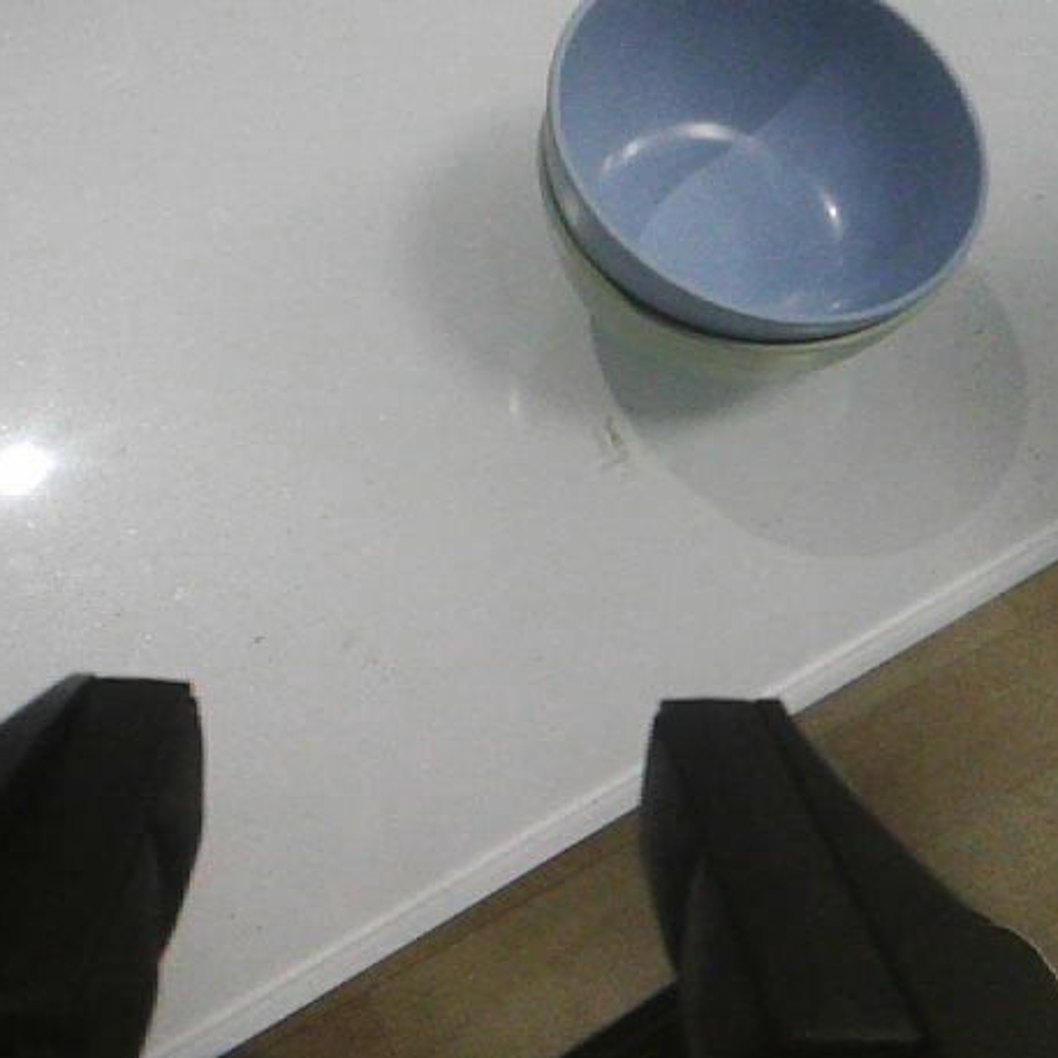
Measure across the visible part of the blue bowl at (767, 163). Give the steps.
Actual span ≈ 12.7 cm
Edge pixels: (549, 171), (985, 171)
Apparent span = 985 − 549 = 436 px
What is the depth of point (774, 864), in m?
0.09
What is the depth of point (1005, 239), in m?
0.40
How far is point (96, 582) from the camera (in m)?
0.35
